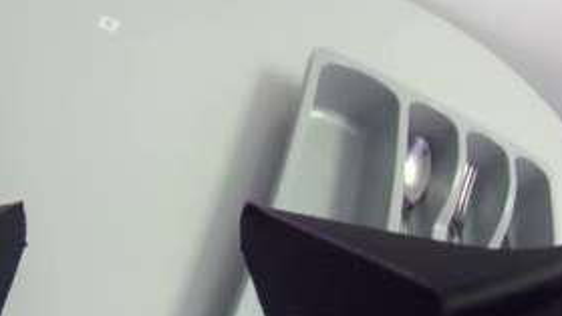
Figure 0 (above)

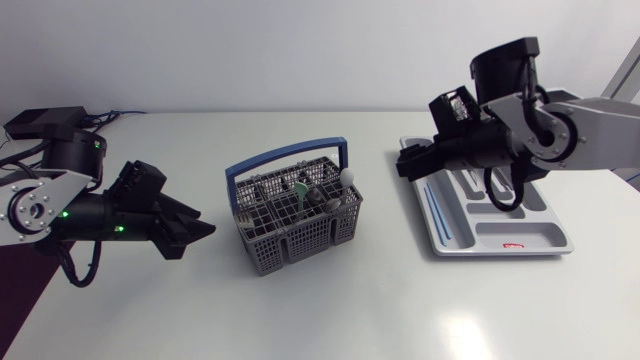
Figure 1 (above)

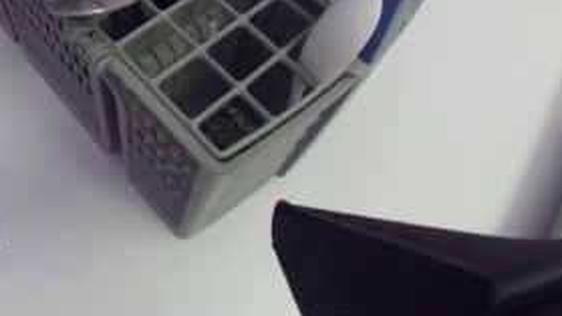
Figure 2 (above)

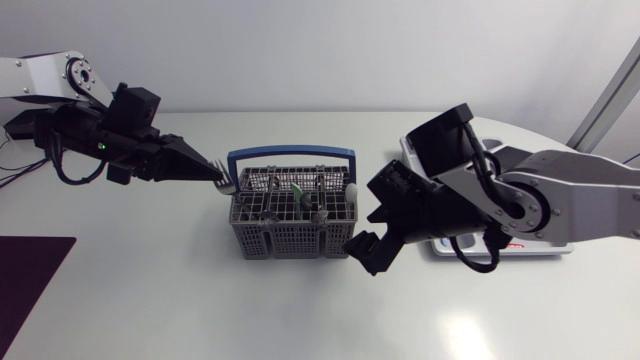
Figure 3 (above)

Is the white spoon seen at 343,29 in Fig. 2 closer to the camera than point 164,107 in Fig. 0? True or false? true
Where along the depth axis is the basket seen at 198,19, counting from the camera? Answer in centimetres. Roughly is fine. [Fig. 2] ~14 centimeters
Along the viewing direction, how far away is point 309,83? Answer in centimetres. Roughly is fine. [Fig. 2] ~14 centimeters
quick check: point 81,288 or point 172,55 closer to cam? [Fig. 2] point 172,55
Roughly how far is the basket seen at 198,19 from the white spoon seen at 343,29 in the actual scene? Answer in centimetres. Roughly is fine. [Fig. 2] ~5 centimeters
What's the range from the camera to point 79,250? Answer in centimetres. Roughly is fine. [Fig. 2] ~21 centimeters
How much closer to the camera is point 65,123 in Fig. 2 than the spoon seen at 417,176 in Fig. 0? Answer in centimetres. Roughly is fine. 15 centimeters
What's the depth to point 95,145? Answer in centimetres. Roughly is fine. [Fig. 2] ~24 centimeters
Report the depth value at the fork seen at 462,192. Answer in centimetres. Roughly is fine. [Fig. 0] ~41 centimeters
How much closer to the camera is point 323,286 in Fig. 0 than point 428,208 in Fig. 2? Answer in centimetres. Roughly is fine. 19 centimeters
